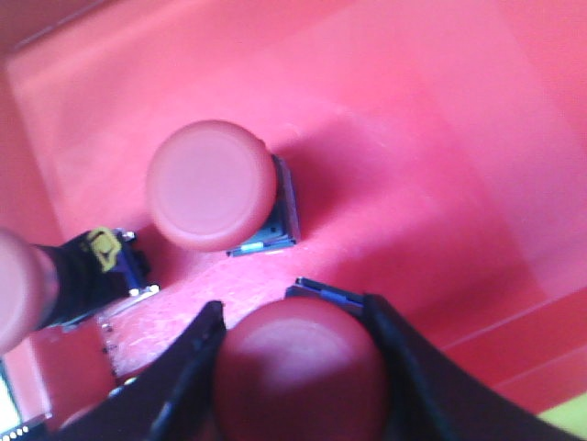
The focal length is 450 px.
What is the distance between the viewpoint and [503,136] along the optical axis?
0.635 ft

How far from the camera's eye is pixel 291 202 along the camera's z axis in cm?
18.6

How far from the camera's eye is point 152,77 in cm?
22.0

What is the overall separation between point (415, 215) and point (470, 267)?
31mm

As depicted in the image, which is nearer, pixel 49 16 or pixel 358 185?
pixel 358 185

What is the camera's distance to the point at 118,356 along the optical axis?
7.99 inches

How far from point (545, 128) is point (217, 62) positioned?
0.487 feet

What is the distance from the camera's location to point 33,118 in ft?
0.737

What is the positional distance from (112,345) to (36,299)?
0.264ft

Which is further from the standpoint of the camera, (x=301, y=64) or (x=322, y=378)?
(x=301, y=64)

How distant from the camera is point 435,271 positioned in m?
0.190

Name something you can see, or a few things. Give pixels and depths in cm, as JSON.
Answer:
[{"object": "red tray", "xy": [440, 138], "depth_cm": 19.7}, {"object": "red button", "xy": [298, 368], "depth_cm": 8.4}]

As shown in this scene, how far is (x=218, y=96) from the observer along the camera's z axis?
214 millimetres

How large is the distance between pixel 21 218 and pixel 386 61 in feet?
0.578

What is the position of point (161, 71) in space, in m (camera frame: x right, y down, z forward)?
(-0.062, -0.067, 0.220)

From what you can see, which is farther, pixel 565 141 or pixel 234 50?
pixel 234 50

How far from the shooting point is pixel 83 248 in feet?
0.556

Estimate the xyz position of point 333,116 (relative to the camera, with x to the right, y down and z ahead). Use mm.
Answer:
(19, -42, 205)
